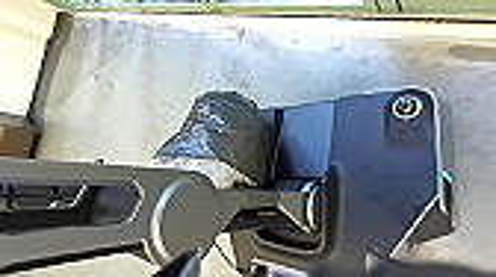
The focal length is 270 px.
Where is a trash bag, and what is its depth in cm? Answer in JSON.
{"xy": [217, 145], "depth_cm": 61.1}
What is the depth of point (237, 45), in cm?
132.5
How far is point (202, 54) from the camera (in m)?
1.49
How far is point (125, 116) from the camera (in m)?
1.93
